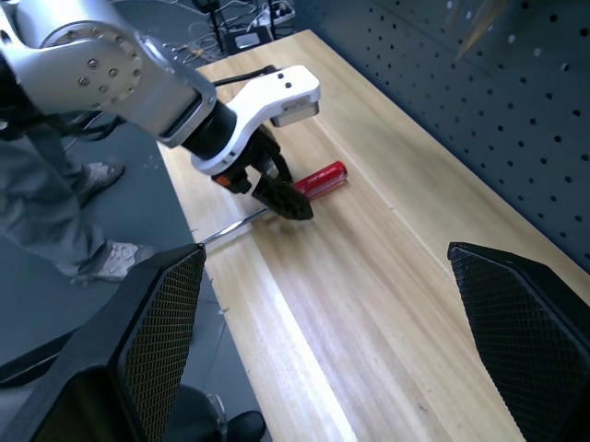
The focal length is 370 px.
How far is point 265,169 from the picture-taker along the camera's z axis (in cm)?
33.4

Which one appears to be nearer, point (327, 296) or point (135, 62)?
point (135, 62)

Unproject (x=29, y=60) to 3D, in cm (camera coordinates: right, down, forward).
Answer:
(-14.0, -8.5, 19.4)

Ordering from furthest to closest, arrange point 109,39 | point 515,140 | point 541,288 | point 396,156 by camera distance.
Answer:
point 396,156 → point 515,140 → point 109,39 → point 541,288

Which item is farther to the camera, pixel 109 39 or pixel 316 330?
pixel 316 330

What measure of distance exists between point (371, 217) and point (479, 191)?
118mm

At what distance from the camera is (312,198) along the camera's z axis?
15.33 inches

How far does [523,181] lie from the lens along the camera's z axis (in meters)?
0.351

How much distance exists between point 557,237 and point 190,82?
357 mm

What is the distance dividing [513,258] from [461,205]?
31.4cm

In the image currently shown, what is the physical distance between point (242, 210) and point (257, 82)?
13.8cm

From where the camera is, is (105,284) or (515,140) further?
(105,284)

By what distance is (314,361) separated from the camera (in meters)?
0.293

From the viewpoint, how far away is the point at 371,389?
0.906ft

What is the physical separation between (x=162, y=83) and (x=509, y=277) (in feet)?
0.804

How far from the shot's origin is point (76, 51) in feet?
0.666

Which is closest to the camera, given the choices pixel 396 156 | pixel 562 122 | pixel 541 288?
pixel 541 288

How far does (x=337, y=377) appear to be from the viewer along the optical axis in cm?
28.4

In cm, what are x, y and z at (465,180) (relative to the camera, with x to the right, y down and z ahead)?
(18.8, -4.2, 38.7)

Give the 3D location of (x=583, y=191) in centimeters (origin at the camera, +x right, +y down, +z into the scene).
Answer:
(24.6, -2.2, 30.1)

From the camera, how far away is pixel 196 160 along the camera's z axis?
0.317 m

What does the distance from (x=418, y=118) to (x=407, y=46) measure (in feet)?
0.283

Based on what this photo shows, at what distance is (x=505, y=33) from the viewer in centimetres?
29.7
